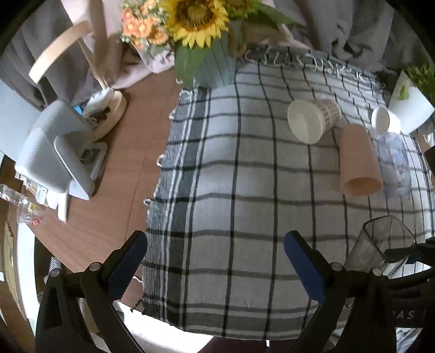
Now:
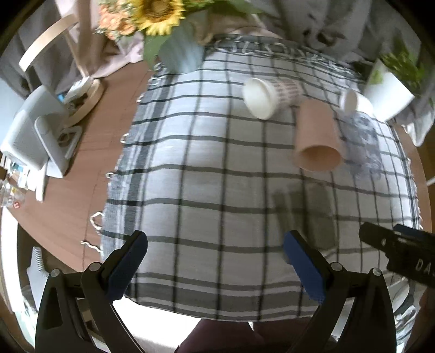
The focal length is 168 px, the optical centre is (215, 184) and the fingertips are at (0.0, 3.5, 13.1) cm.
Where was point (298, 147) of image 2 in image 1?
[344, 176]
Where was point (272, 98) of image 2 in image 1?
[320, 123]
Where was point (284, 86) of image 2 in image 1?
[328, 109]
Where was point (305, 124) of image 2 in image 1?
[349, 151]
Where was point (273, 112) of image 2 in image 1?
[320, 136]
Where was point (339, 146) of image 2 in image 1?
[380, 175]
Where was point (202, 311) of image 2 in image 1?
[252, 334]
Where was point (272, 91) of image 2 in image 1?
[320, 115]
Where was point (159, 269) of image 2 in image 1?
[210, 299]
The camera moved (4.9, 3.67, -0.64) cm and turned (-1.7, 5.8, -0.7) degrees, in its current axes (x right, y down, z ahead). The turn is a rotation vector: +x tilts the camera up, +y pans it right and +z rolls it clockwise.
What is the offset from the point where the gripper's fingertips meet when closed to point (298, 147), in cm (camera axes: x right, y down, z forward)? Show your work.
Same point in image 1: (344, 176)
Lens distortion: too large to triangulate
Depth: about 20.5 cm
Right of the camera: about 11.4 cm
Down from the camera: about -5.1 cm
Offset = (right, down, depth) - fingertips = (11.4, -5.1, 20.5) - (0.0, 3.5, 13.1) = (11.4, -8.6, 7.4) cm
Is that point where the fingertips would close? no
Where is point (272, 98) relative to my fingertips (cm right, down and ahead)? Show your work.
Same point in image 1: (320, 123)
Lens distortion: too large to triangulate
Depth: about 21.9 cm
Right of the camera: about 8.6 cm
Down from the camera: about -13.0 cm
Offset = (right, down, depth) - fingertips = (8.6, -13.0, 21.9) - (0.0, 3.5, 13.1) = (8.6, -16.5, 8.8) cm
Is that point where the fingertips would close? no
